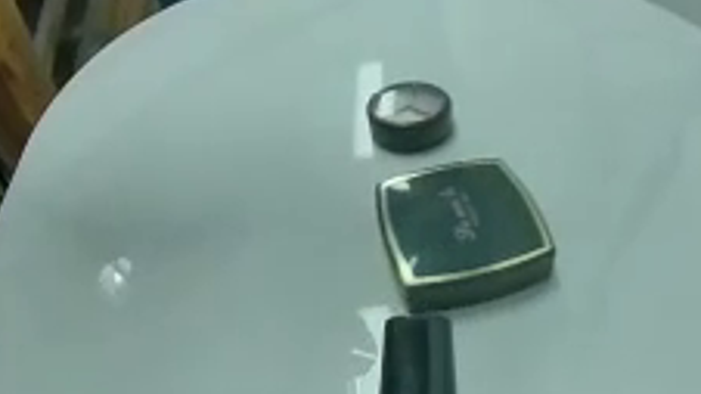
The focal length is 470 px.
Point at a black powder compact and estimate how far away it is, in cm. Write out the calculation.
Position in the image: (463, 231)
Edge pixels: (389, 257), (536, 208)
Apparent size = √((536 − 389)² + (257 − 208)²) = 155 px
True size ≈ 6.6 cm
Depth = focal length × true size ÷ apparent size = 470 × 6.6 ÷ 155 = 20.0 cm
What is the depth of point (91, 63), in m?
0.408
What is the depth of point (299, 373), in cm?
16.9
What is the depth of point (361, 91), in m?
0.315
